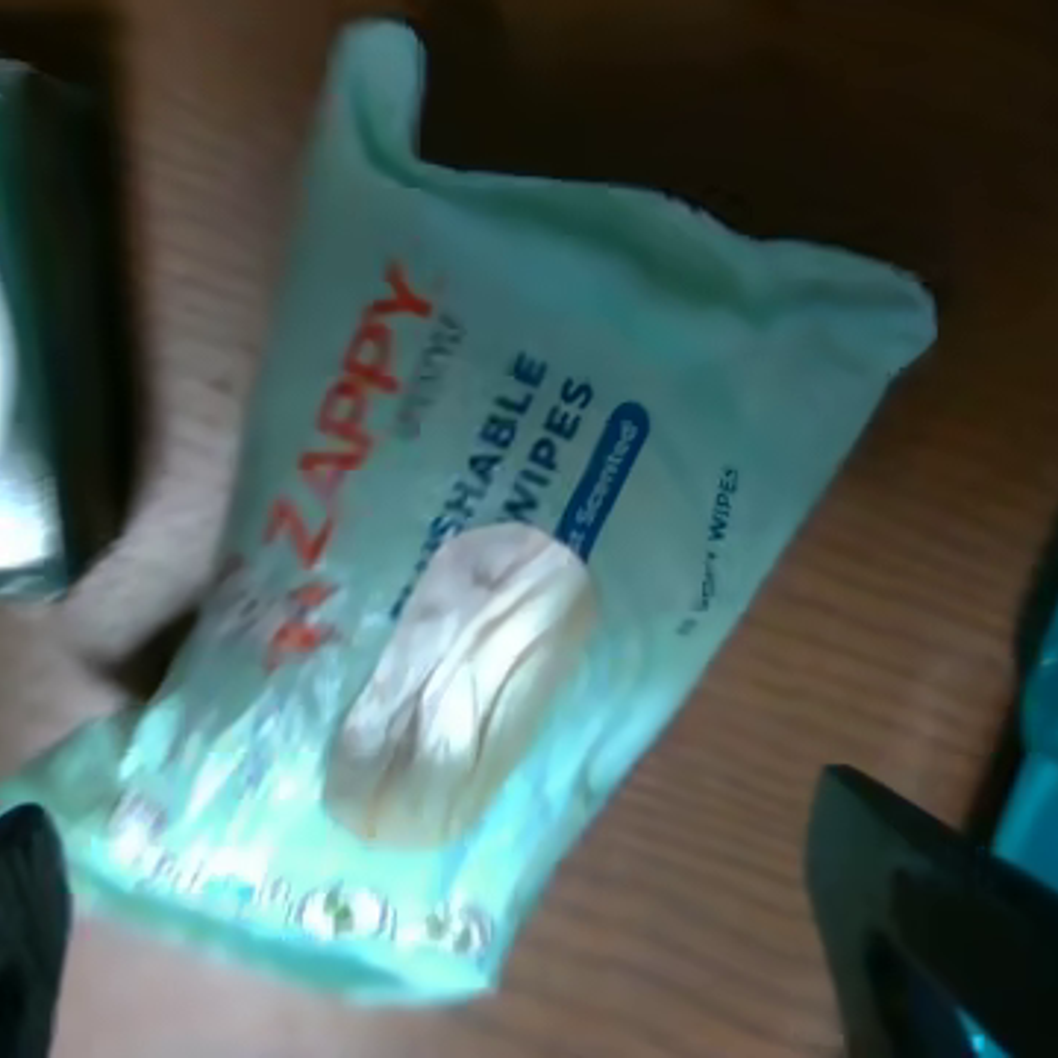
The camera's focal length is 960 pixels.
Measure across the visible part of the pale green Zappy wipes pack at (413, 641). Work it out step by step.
Actual span ≈ 10.7 cm
Endpoints: (256, 963), (634, 192)
Apparent span = √((634 − 256)² + (963 − 192)²) = 859 px
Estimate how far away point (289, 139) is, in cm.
12.3
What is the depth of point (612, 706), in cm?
11.2
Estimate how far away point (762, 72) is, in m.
0.119
